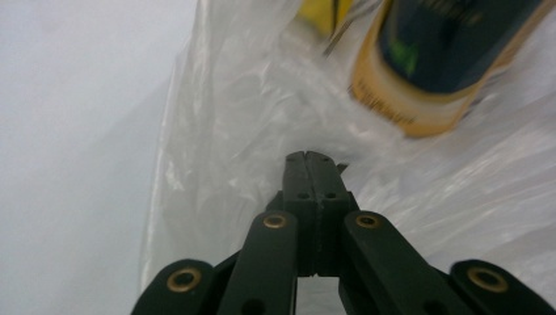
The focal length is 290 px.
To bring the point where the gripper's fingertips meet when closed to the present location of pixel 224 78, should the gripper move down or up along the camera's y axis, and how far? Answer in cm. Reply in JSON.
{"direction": "up", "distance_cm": 4.9}

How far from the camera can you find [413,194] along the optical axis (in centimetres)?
11.4

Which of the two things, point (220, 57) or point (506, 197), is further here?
point (220, 57)

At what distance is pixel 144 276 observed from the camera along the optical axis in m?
0.111

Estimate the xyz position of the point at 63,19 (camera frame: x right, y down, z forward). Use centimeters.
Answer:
(-13.6, -8.8, 17.9)

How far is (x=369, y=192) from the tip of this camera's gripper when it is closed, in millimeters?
28

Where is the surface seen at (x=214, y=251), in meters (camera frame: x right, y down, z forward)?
(-0.022, 0.032, 0.098)

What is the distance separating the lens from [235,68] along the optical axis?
6.01 inches

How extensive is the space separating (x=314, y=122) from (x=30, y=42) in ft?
0.573

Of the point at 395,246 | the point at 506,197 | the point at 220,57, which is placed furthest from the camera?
the point at 220,57

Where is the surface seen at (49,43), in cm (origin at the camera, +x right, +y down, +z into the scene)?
(-13.6, -6.7, 16.7)

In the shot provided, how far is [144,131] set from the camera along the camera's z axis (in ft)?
0.463

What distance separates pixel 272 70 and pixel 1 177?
13.5 centimetres

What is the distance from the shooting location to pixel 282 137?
0.132m

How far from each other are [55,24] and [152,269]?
169 mm

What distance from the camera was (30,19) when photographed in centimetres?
17.7

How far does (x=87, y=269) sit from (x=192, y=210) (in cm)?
4.9

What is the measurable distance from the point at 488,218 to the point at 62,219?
0.563ft

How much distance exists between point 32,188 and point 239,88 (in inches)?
4.09

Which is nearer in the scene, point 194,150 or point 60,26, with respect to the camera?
point 194,150

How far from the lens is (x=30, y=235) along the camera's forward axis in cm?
11.5

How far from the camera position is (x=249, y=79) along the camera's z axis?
0.149m

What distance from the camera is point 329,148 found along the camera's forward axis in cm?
12.6

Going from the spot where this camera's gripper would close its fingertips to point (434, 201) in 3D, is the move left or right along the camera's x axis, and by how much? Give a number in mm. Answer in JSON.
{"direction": "right", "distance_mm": 53}

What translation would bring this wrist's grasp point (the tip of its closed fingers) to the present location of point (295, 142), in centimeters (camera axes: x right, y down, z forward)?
(-0.2, -1.4, 1.6)

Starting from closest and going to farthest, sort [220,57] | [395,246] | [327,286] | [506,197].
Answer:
[395,246] < [327,286] < [506,197] < [220,57]

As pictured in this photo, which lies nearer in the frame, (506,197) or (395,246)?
(395,246)
